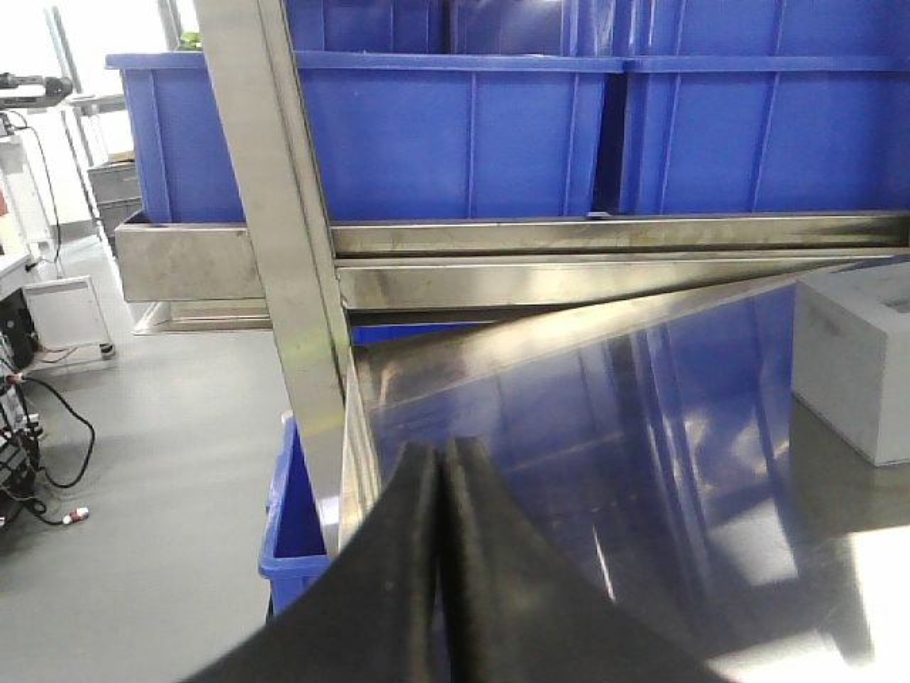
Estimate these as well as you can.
The scene depth at the gray block located at [853, 363] is 0.391m.
To reach the gray block located at [853, 363], the hand has to go right.
